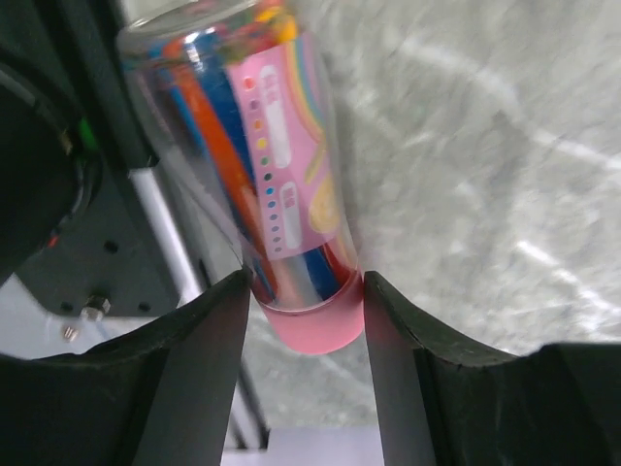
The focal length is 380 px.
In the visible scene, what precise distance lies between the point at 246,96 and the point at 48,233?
3.60 inches

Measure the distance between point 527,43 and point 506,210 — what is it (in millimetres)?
64

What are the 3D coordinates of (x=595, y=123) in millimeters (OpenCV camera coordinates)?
(94, -36, 128)

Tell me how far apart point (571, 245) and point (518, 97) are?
7.8 cm

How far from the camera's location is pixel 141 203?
0.156 m

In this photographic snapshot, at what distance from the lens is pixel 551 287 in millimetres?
181

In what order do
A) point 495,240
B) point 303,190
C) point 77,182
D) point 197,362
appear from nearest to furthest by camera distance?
point 197,362
point 303,190
point 77,182
point 495,240

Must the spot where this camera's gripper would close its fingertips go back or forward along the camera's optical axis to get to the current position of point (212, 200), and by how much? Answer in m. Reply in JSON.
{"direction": "back", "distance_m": 0.035}

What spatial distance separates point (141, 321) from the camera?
194mm

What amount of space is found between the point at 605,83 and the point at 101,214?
0.604 feet

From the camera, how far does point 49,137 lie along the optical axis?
0.117m

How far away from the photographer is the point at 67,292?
0.181m

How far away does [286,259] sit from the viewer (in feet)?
0.399

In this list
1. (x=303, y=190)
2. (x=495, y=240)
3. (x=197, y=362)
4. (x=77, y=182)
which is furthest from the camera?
(x=495, y=240)

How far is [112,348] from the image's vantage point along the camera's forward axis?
0.247ft

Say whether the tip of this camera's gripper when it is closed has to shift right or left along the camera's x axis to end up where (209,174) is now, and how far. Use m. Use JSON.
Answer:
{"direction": "left", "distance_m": 0.025}

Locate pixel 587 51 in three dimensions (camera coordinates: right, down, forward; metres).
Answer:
(0.081, -0.054, 0.114)

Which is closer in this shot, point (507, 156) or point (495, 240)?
point (507, 156)

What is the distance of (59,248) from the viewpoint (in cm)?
16.3

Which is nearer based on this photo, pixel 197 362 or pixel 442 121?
pixel 197 362

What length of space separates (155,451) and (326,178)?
80mm

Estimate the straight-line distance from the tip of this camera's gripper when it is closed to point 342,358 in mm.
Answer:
101

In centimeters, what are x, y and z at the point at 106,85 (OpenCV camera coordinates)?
(-6.9, -4.8, 12.4)

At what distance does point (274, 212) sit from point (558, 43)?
0.323 feet

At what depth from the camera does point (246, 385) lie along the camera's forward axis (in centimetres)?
25.6

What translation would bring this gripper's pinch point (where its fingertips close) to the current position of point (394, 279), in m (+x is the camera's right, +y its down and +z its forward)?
(0.042, 0.004, 0.032)

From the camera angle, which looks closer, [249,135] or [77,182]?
[249,135]
